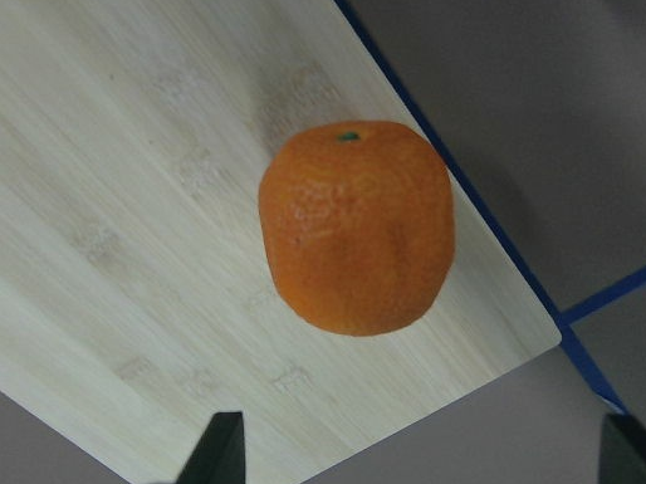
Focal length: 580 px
Question: Edge to edge, how wide is the orange at pixel x=360, y=229? Tell me briefly.
Answer: About 6.8 centimetres.

